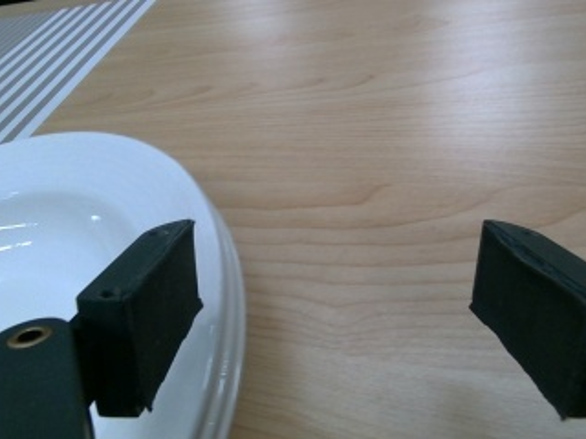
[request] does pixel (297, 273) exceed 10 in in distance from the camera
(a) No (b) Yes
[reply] (a)
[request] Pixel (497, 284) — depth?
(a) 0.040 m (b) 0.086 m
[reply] (b)
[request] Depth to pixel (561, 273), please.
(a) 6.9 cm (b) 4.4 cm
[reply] (a)
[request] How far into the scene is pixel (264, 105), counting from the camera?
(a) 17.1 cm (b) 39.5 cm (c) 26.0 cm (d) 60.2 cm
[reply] (c)
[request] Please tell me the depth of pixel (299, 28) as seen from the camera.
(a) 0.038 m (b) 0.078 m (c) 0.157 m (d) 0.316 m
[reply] (d)
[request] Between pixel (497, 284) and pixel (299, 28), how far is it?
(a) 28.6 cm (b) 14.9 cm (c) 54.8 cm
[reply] (a)
